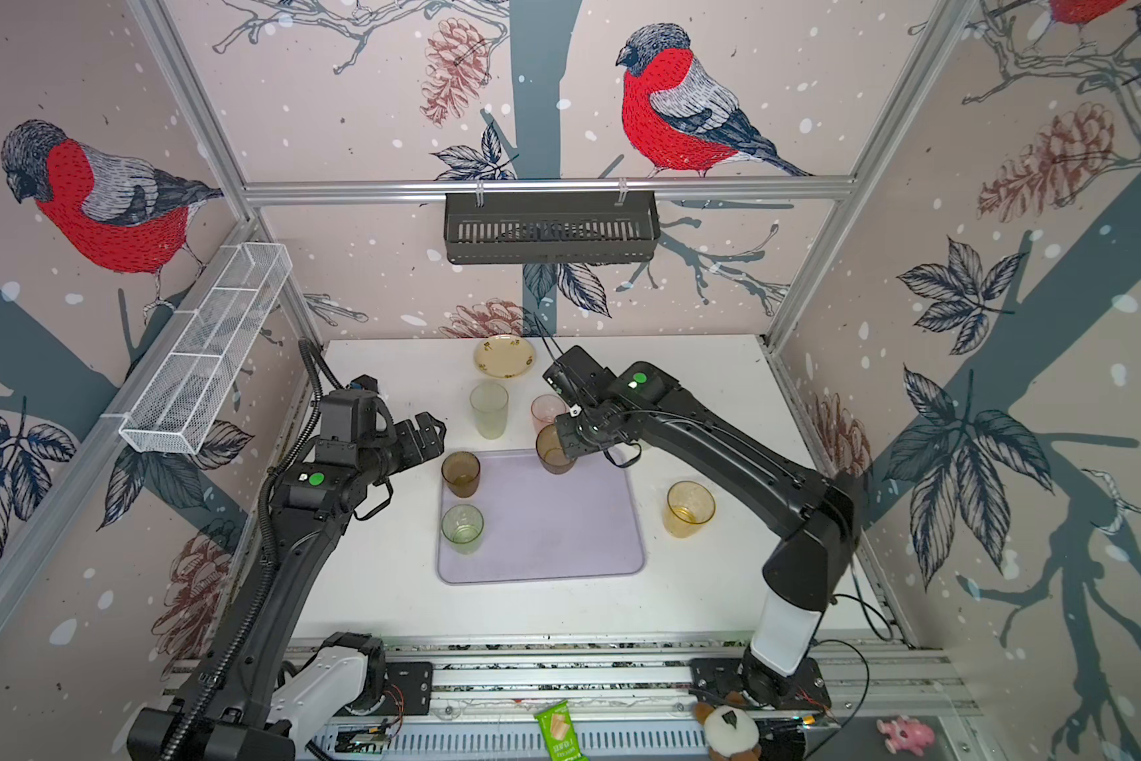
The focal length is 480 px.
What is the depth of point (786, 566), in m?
0.47
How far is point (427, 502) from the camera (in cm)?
94.7
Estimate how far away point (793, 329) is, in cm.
119.7
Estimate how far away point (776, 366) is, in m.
1.24
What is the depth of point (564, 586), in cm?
84.6
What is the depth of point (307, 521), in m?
0.48
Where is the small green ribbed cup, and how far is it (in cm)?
(462, 523), 90.7 cm
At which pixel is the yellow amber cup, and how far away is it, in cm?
(688, 508), 92.9 cm
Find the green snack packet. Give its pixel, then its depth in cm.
(557, 724), 70.1 cm
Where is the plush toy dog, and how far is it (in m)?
(732, 734), 0.680 m
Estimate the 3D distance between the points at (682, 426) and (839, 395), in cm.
70.5
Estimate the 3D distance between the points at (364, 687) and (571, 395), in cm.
47.2
